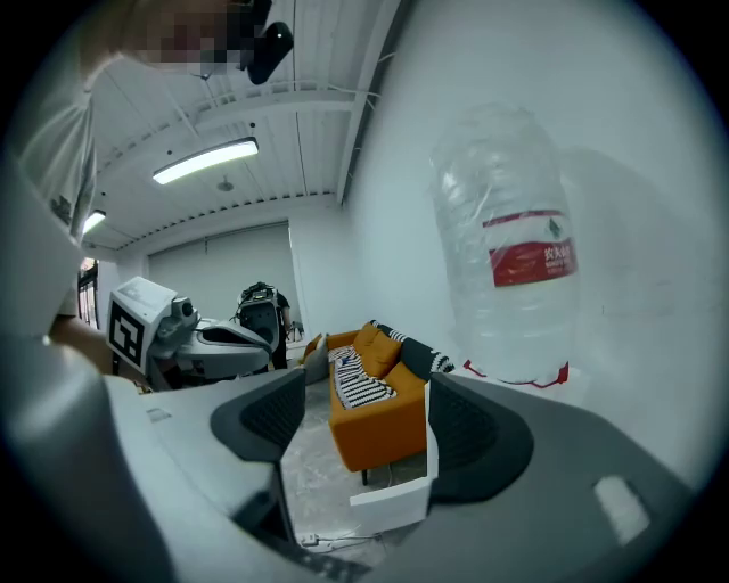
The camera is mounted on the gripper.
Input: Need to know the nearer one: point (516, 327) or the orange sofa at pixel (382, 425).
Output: Looks like point (516, 327).
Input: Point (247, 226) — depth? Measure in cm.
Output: Maybe 267 centimeters.
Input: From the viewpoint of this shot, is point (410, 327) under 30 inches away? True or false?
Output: false
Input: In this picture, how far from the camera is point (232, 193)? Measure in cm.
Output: About 208 centimeters from the camera.
